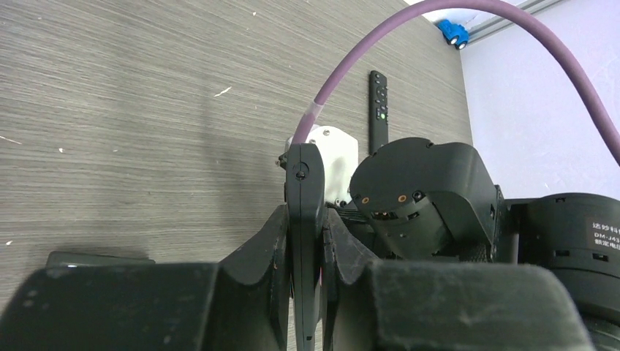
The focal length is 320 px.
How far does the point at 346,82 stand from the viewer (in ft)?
1.623

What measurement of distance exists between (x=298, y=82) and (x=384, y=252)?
279 mm

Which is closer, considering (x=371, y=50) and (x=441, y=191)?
(x=441, y=191)

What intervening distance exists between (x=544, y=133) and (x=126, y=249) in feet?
2.701

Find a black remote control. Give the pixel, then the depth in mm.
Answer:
(378, 110), 513 mm

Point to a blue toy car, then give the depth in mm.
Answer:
(455, 33), 779 mm

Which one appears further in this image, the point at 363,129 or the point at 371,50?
the point at 371,50

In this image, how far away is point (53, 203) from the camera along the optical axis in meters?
0.234

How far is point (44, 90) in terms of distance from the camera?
0.243 meters

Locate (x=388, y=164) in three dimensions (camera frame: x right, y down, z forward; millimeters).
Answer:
(45, -6, 179)

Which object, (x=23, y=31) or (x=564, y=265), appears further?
(x=23, y=31)

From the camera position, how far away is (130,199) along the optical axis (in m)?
0.269

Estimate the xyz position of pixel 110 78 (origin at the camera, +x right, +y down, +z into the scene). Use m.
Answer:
(-0.175, -0.086, 0.275)

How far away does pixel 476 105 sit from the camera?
0.814 meters

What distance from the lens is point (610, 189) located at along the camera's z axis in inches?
24.30

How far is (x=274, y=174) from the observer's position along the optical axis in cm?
37.3

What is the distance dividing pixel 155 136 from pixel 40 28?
11.5 centimetres

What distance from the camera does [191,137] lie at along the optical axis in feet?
1.030

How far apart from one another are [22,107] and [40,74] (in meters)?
0.030
